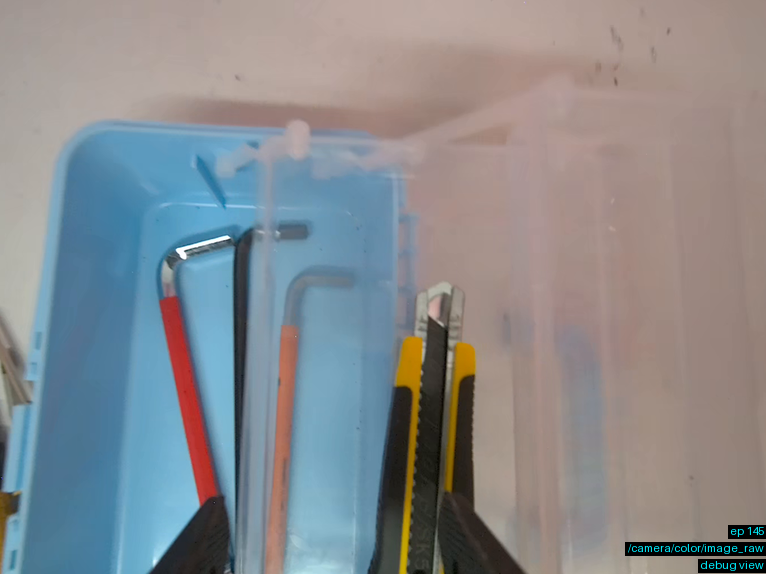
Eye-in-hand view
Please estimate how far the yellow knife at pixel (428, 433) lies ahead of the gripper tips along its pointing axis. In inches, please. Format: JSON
{"estimate_in": 1.7}

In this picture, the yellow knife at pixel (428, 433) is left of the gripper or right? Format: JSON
{"estimate": "right"}

